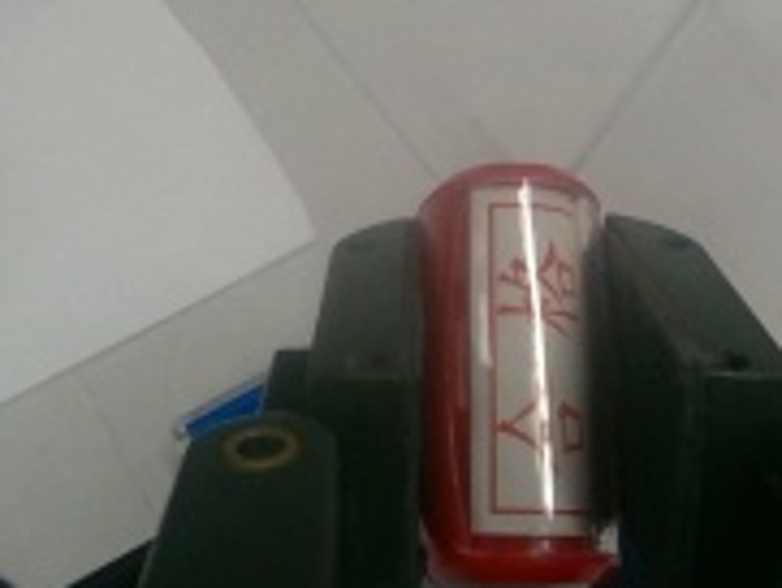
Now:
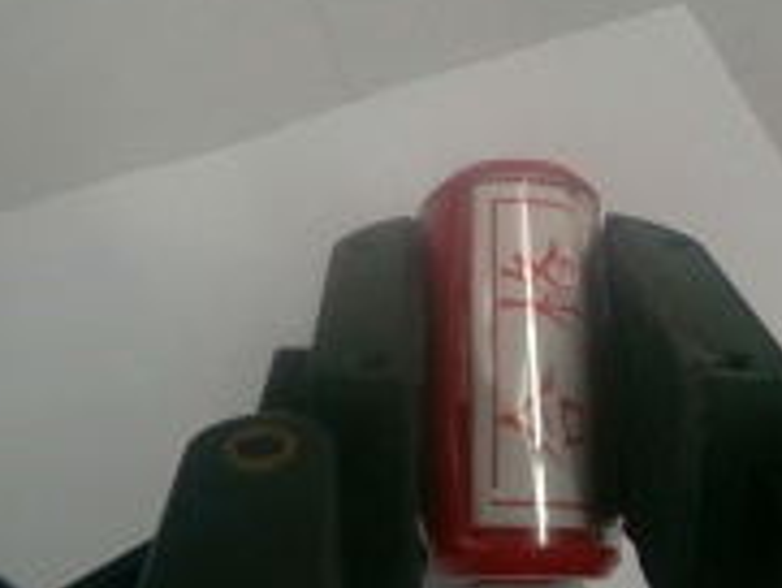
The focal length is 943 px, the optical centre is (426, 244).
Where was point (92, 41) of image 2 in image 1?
out of view
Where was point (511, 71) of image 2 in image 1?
[11, 8]
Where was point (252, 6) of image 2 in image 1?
out of view
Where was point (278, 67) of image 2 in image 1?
out of view
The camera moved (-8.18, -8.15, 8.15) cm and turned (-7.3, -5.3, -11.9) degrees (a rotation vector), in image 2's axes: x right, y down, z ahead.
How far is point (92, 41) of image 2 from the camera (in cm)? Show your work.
Same point in image 1: out of view, so can't triangulate
Estimated depth ~ 15.7 cm
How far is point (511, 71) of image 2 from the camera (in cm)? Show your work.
Same point in image 1: (11, 8)
Lens distortion: small
With the camera's turn undone = (11, 8) rotated by (7.3, 5.3, 11.9) degrees = (164, -188)
Parallax in x = 164 - 511 = -347 px
Pixels from centre = 164 - 426 = -262 px
Depth = (focal length * move right - pixels from centre * move ahead) / parallax = (943 * (-8.18) - (-262) * 8.15) / (-347) = (-7713.74 - (-2135.3)) / (-347) = -5578.44 / (-347) = 16.1 cm
